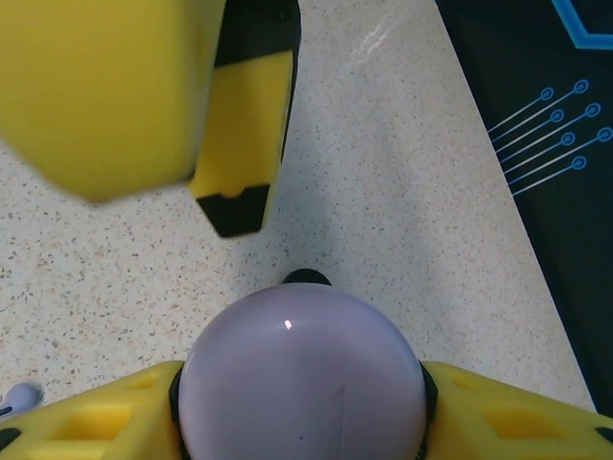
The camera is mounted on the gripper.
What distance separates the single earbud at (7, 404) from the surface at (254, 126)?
roughly 22.6 cm

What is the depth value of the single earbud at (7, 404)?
roughly 22.4 cm

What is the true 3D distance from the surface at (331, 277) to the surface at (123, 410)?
roughly 31.5 cm

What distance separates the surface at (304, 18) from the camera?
roughly 50.9 cm

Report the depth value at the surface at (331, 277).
roughly 37.8 cm

